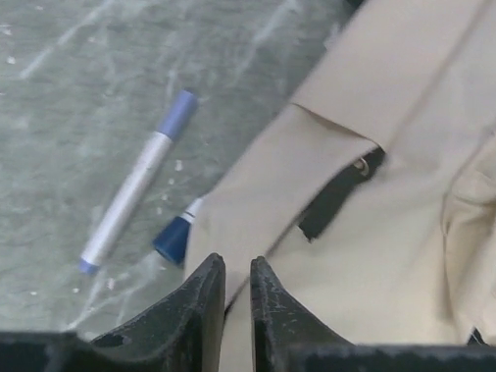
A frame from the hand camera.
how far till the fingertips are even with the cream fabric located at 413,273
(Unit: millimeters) 27 mm or so.
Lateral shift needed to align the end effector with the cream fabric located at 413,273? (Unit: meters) Best guess: 0.083 m to the right.
